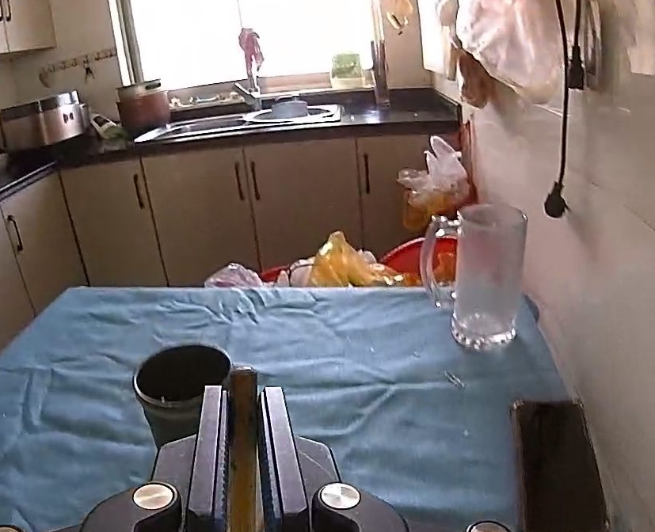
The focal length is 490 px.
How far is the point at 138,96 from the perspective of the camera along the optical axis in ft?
5.855

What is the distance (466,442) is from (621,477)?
0.888ft

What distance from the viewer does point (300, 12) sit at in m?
1.899

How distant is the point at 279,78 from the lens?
2032 millimetres

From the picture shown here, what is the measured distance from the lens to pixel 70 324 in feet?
2.058

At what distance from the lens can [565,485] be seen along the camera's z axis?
1.138ft

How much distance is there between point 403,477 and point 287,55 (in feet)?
6.414

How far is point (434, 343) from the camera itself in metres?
0.562

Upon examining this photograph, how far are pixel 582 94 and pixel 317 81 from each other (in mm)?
1587

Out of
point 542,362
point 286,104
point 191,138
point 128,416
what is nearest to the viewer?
point 128,416

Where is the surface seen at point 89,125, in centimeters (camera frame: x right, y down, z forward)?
(-101.9, -62.8, 188.2)

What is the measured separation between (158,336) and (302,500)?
1.845 ft

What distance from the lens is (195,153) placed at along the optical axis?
5.063ft

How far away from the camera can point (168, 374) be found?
39.0cm

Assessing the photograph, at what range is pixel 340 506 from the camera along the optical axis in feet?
0.244

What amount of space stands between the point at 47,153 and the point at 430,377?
170.2 centimetres

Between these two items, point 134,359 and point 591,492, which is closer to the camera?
point 591,492

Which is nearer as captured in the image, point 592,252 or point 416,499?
point 416,499

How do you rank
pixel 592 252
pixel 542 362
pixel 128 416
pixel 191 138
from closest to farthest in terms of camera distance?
pixel 128 416 → pixel 542 362 → pixel 592 252 → pixel 191 138

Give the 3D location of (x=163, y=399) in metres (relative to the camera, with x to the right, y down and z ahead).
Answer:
(-0.135, 0.113, 0.381)

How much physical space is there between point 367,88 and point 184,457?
203.2 cm

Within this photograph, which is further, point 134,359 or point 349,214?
point 349,214

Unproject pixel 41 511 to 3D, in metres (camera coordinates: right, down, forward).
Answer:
(-0.241, 0.219, 0.332)
